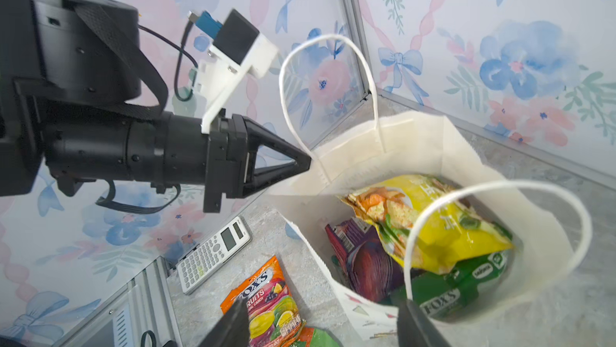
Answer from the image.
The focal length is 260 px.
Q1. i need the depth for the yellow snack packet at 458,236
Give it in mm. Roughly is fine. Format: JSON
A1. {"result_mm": 248}

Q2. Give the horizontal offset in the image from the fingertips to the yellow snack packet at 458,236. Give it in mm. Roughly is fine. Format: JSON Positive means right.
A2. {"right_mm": 124}

